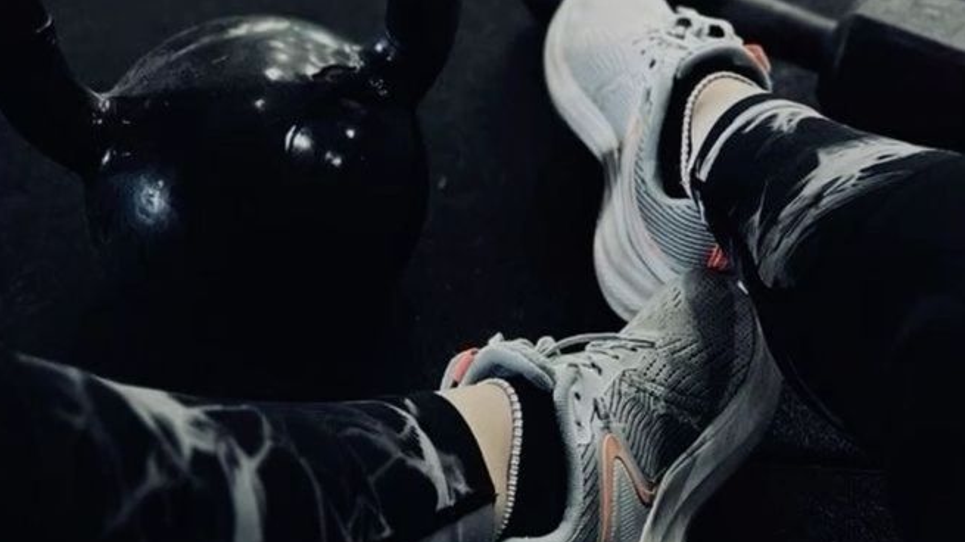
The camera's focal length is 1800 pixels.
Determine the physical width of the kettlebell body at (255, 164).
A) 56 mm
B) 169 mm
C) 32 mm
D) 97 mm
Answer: B)
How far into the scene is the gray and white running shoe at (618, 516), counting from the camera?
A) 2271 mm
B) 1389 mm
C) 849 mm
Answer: C)
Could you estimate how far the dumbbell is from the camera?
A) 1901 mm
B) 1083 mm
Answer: B)
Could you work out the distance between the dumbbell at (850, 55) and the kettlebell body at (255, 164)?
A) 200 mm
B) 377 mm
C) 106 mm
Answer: B)
